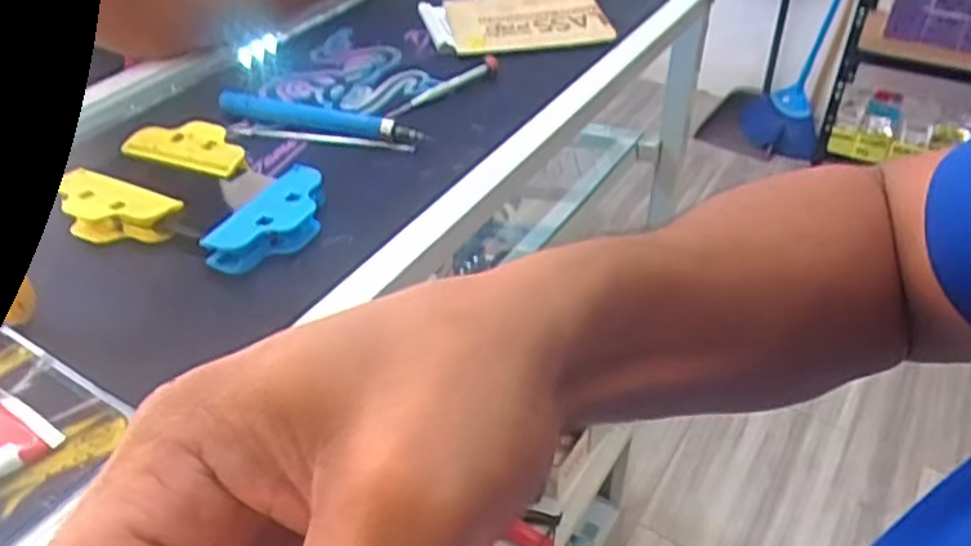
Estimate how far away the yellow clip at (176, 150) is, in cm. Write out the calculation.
Edge pixels: (128, 137), (248, 167)
Physical size: about 9.7 cm
Size in pixels = sqrt((248 - 128)^2 + (167 - 137)^2) = 124 px
Focal length: about 750 px
Depth = focal length * physical size / size in pixels = 750 * 9.7 / 124 = 58.7 cm
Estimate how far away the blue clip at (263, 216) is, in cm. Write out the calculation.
Edge pixels: (206, 265), (322, 175)
Physical size: about 10.1 cm
Size in pixels = sqrt((322 - 206)^2 + (265 - 175)^2) = 147 px
Depth = focal length * physical size / size in pixels = 750 * 10.1 / 147 = 51.5 cm
